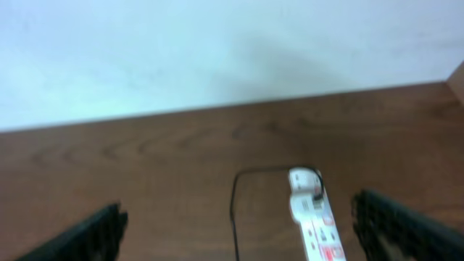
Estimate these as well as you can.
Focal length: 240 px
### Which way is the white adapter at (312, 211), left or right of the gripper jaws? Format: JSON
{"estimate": "right"}

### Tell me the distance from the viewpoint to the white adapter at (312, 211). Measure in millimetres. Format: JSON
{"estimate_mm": 420}

